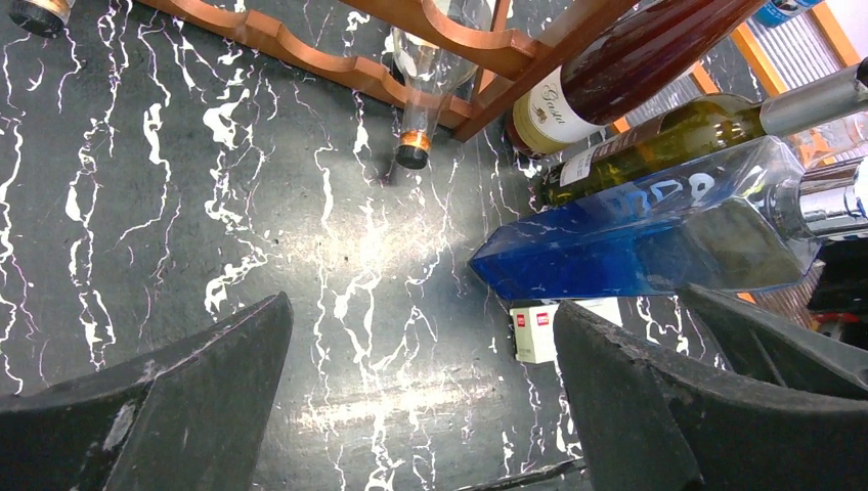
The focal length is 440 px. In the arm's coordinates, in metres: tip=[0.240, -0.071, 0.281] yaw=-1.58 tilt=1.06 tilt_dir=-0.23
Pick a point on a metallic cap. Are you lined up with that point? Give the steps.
Metallic cap: pixel (833, 189)
Where the gripper would land if lowered straight down: (314, 309)
Error right in the picture ~ 0.170 m
Error up in the picture ~ 0.048 m
Picture right, in the arm's axes = (cos(yaw), sin(yaw)) = (cos(-1.58), sin(-1.58)) = (-0.009, -1.000)
Picture up, in the arm's axes = (-sin(yaw), cos(yaw)) = (1.000, -0.009)
Move = error right * picture right + error up * picture up = 0.170 * (-0.009, -1.000) + 0.048 * (1.000, -0.009) = (0.046, -0.170) m
Goal = tip + move = (0.240, -0.071) + (0.046, -0.170) = (0.286, -0.241) m
Distance to move = sqrt(0.046**2 + (-0.170)**2) = 0.176 m
Lined up (within 0.02 m)? 0.176 >= 0.02, so no
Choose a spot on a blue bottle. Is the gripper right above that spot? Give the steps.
Blue bottle: pixel (719, 224)
Where the gripper would land if lowered straight down: (314, 309)
Error right in the picture ~ 0.158 m
Error up in the picture ~ 0.039 m
Picture right, in the arm's axes = (cos(yaw), sin(yaw)) = (cos(-1.58), sin(-1.58)) = (-0.009, -1.000)
Picture up, in the arm's axes = (-sin(yaw), cos(yaw)) = (1.000, -0.009)
Move = error right * picture right + error up * picture up = 0.158 * (-0.009, -1.000) + 0.039 * (1.000, -0.009) = (0.038, -0.158) m
Goal = tip + move = (0.240, -0.071) + (0.038, -0.158) = (0.278, -0.229) m
Distance to move = sqrt(0.038**2 + (-0.158)**2) = 0.163 m
Lined up (within 0.02 m)? 0.163 >= 0.02, so no
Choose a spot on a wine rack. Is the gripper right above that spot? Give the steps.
Wine rack: pixel (516, 58)
Where the gripper would land if lowered straight down: (314, 309)
Error right in the picture ~ 0.121 m
Error up in the picture ~ 0.185 m
Picture right, in the arm's axes = (cos(yaw), sin(yaw)) = (cos(-1.58), sin(-1.58)) = (-0.009, -1.000)
Picture up, in the arm's axes = (-sin(yaw), cos(yaw)) = (1.000, -0.009)
Move = error right * picture right + error up * picture up = 0.121 * (-0.009, -1.000) + 0.185 * (1.000, -0.009) = (0.184, -0.123) m
Goal = tip + move = (0.240, -0.071) + (0.184, -0.123) = (0.424, -0.194) m
Distance to move = sqrt(0.184**2 + (-0.123)**2) = 0.221 m
Lined up (within 0.02 m)? 0.221 >= 0.02, so no
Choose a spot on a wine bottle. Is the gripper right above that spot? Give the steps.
Wine bottle: pixel (658, 40)
Where the gripper would land if lowered straight down: (314, 309)
Error right in the picture ~ 0.209 m
Error up in the picture ~ 0.191 m
Picture right, in the arm's axes = (cos(yaw), sin(yaw)) = (cos(-1.58), sin(-1.58)) = (-0.009, -1.000)
Picture up, in the arm's axes = (-sin(yaw), cos(yaw)) = (1.000, -0.009)
Move = error right * picture right + error up * picture up = 0.209 * (-0.009, -1.000) + 0.191 * (1.000, -0.009) = (0.189, -0.211) m
Goal = tip + move = (0.240, -0.071) + (0.189, -0.211) = (0.429, -0.282) m
Distance to move = sqrt(0.189**2 + (-0.211)**2) = 0.283 m
Lined up (within 0.02 m)? 0.283 >= 0.02, so no
